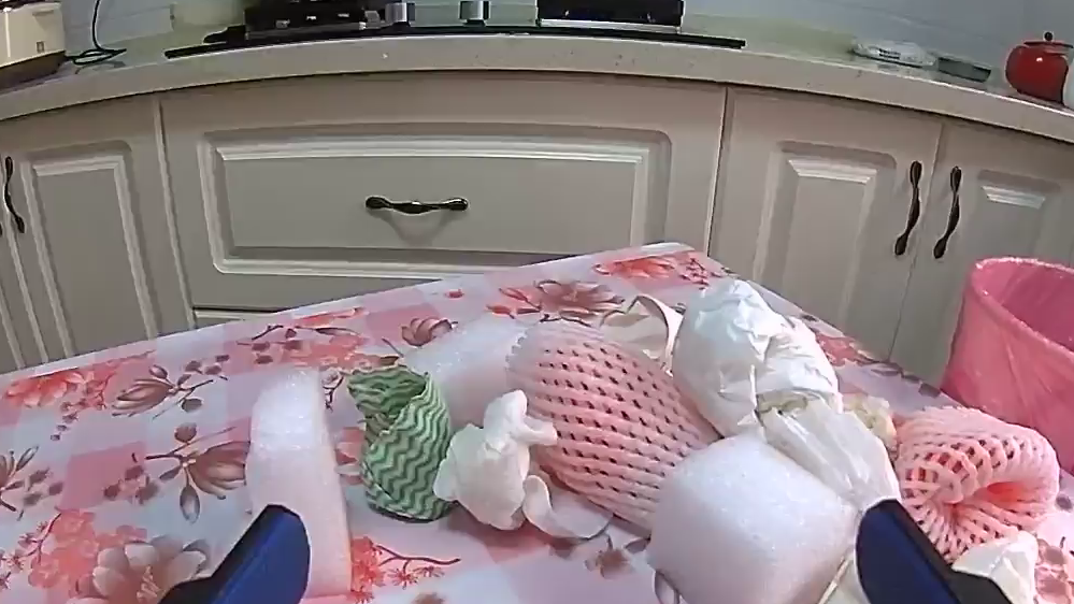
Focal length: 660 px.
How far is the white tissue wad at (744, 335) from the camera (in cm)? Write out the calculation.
Real span: about 6.3 cm
Edges: (730, 278), (763, 407)
Apparent span = sqrt((763 - 730)^2 + (407 - 278)^2) = 133 px
Depth = focal length * real span / apparent span = 660 * 6.3 / 133 = 31.3 cm
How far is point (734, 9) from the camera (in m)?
1.20
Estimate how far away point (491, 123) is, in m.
0.75
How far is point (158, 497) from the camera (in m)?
0.30
